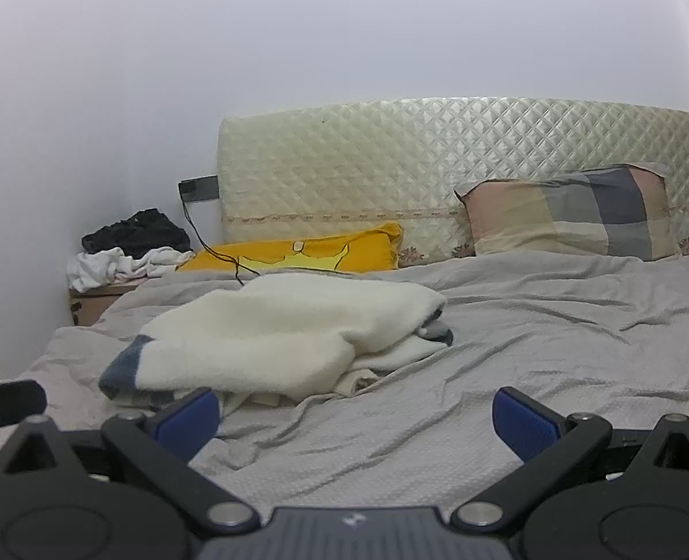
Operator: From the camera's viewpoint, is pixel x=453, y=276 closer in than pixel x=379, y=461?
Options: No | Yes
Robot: No
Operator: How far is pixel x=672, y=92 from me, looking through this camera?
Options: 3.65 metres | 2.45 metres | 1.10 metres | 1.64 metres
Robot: 1.10 metres
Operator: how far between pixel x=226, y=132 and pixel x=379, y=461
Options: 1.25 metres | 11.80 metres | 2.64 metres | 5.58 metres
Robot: 1.25 metres
